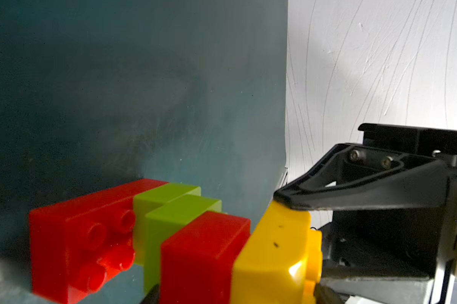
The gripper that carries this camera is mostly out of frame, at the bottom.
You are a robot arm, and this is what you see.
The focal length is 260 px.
sideways move to the red square near x=198, y=274: 13 mm left.
the yellow round-topped brick near x=270, y=289 fingertip range: 31 mm.
Cam view up-or-down from the tool axis for the red square near x=198, y=274: Up.
